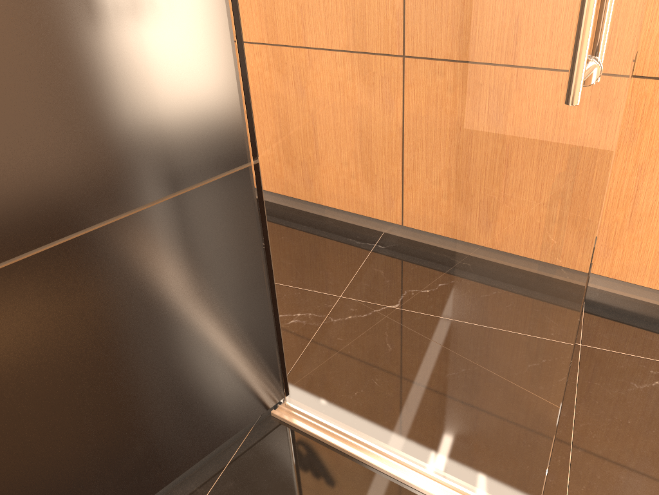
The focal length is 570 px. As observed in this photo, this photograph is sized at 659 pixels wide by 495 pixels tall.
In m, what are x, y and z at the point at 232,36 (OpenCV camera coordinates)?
(-0.23, -0.50, 1.36)

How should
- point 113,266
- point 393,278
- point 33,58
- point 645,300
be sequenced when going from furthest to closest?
point 645,300, point 393,278, point 113,266, point 33,58

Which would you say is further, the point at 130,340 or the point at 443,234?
the point at 130,340

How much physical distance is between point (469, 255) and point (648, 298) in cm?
154

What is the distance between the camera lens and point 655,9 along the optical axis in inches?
73.8

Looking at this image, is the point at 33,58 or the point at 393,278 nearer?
the point at 33,58

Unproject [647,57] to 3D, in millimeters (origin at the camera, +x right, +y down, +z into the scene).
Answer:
(1086, -648, 1952)

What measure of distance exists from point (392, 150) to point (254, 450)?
3.74 feet

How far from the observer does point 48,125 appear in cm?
113

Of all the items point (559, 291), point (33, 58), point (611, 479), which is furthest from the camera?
point (611, 479)

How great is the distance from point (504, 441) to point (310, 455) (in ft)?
2.15

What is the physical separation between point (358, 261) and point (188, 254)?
442 millimetres

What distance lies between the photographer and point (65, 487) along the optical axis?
4.75ft

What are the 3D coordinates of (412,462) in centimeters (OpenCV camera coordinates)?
(25, 65, 173)

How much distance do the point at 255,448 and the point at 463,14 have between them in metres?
1.46

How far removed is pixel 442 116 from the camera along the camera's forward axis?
1.15 m

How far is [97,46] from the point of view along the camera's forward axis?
45.2 inches

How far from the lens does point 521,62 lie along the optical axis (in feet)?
3.32

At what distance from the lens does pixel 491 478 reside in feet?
5.14

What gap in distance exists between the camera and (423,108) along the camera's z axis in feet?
3.82

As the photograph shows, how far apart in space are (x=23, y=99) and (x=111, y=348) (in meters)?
0.62

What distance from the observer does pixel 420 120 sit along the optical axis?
1.18 meters

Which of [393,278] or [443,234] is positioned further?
[393,278]
